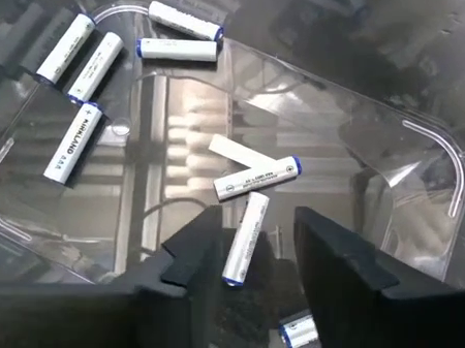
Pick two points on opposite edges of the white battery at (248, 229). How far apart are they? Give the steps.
Physical size ≈ 4.6 cm
Opposite edges: (230, 285), (260, 193)
Apparent size = √((260 - 230)² + (285 - 193)²) = 97 px
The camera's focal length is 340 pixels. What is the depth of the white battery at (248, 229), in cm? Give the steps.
Distance from the camera = focal length × physical size / apparent size = 340 × 4.6 / 97 = 16.1 cm
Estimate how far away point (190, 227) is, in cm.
8.5
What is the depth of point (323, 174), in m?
0.174
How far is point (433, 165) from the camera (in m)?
0.176
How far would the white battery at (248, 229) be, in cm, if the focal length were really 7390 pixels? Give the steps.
Distance from the camera = focal length × physical size / apparent size = 7390 × 4.6 / 97 = 350.5 cm
